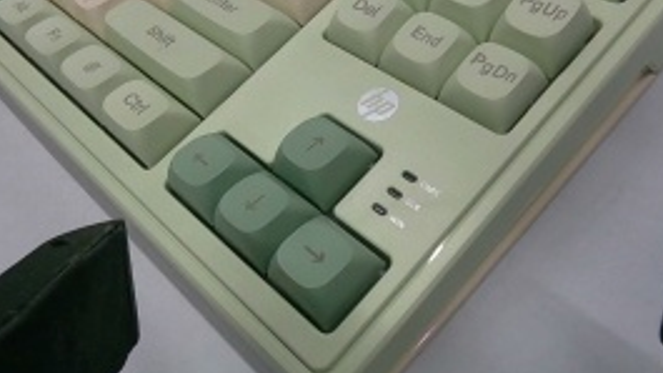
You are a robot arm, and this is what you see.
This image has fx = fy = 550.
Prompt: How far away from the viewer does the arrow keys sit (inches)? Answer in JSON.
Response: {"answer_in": 4.5}

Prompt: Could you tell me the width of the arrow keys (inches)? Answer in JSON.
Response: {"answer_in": 0.6}

